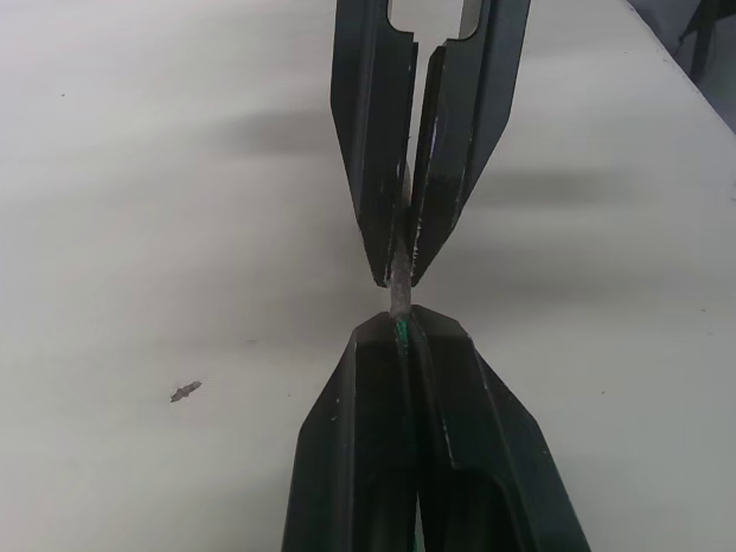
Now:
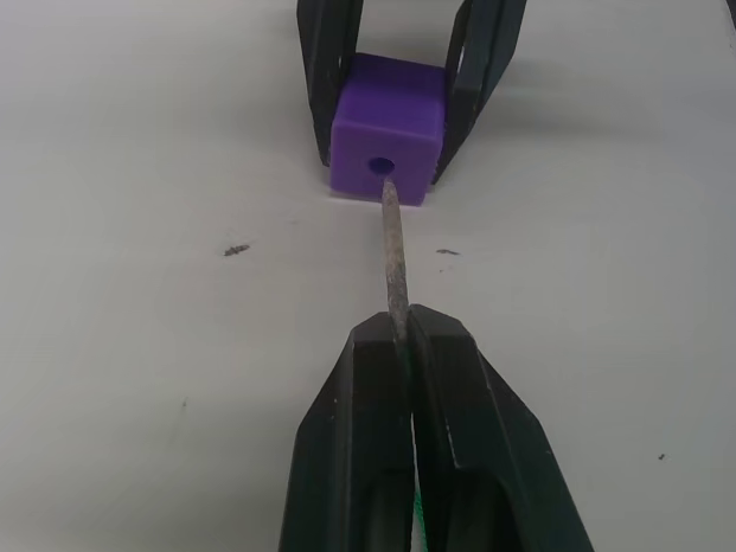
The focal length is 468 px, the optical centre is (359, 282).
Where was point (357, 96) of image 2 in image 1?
moved
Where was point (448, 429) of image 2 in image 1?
on the gripper
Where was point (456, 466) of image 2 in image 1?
on the gripper
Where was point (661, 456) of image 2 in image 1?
out of view
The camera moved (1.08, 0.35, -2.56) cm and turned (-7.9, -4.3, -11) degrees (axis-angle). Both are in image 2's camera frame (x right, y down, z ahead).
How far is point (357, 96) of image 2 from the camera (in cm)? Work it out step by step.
Same point in image 1: it moved, so can't triangulate
Estimated depth ≈ 12.8 cm
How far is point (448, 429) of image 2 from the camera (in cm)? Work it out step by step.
Same point in image 1: it moves with the camera, so can't triangulate
Estimated depth ≈ 6.2 cm
